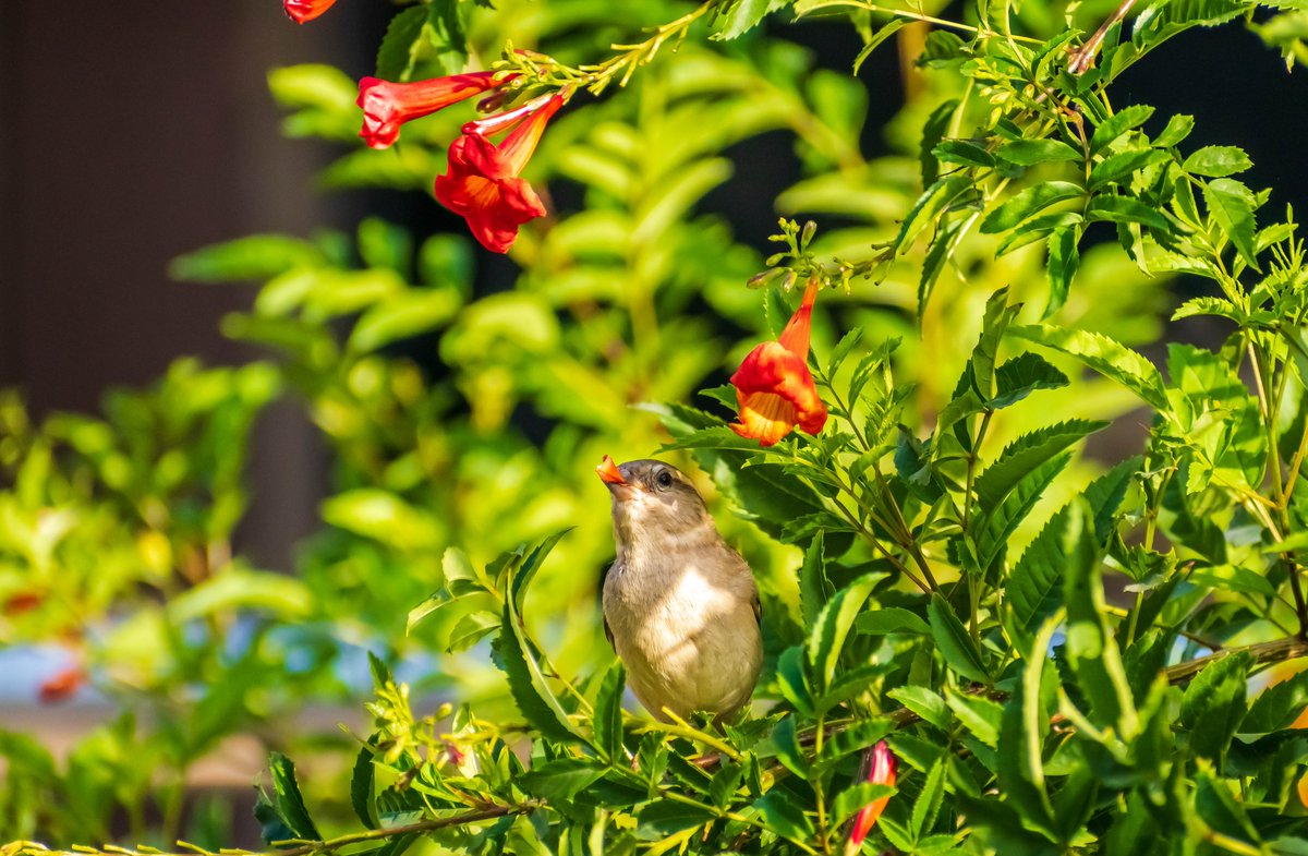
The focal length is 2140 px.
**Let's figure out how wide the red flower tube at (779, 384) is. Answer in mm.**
The red flower tube at (779, 384): about 38 mm.

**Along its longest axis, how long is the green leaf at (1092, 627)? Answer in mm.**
I'd guess 79 mm.

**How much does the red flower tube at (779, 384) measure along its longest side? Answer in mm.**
68 mm.

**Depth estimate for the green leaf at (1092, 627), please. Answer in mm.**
705 mm or so.

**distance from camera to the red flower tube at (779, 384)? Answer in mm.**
It's about 840 mm away.

